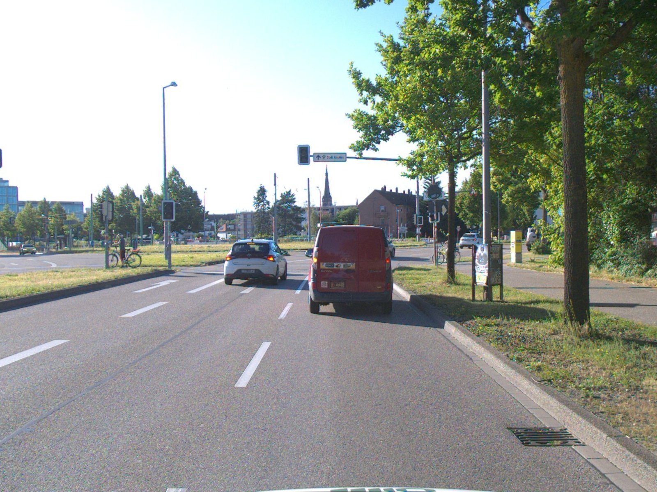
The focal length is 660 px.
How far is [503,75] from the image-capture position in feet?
34.7

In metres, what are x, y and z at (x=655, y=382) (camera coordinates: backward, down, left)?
(-6.30, 1.26, -3.15)

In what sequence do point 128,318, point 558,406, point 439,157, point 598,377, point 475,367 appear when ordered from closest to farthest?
1. point 558,406
2. point 598,377
3. point 475,367
4. point 128,318
5. point 439,157

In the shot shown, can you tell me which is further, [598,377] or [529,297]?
[529,297]

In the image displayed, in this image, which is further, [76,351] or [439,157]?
[439,157]

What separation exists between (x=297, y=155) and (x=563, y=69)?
2572 cm

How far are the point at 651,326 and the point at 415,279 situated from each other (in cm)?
1222

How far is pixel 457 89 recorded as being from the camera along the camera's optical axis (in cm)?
1637

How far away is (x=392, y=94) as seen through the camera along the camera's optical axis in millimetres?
18049

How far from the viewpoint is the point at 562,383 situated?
6479 mm

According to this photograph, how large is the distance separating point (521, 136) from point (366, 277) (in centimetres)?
797

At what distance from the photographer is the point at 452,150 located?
19.2 meters

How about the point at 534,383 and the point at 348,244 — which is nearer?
the point at 534,383

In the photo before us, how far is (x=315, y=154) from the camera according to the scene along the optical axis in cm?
3487

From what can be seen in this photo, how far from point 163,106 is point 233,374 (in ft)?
107

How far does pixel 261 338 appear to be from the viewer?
10.3 meters

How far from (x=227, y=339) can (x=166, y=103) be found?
99.6 ft

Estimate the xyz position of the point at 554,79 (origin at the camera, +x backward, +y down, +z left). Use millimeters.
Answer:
(-10089, -2443, -3474)

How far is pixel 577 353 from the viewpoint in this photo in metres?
8.10

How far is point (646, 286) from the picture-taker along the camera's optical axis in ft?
52.4

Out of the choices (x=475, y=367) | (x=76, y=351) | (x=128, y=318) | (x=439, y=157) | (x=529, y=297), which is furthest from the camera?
(x=439, y=157)

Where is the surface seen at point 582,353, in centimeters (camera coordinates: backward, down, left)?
(-802, 125, -311)

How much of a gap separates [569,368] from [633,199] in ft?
44.5
